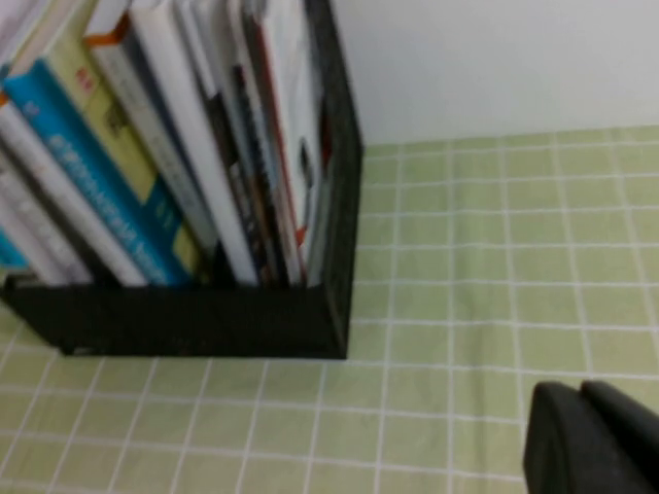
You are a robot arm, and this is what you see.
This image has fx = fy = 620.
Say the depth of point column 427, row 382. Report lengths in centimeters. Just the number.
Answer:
45.7
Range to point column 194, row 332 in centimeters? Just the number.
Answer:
47.0
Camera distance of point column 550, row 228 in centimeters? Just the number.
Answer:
52.5
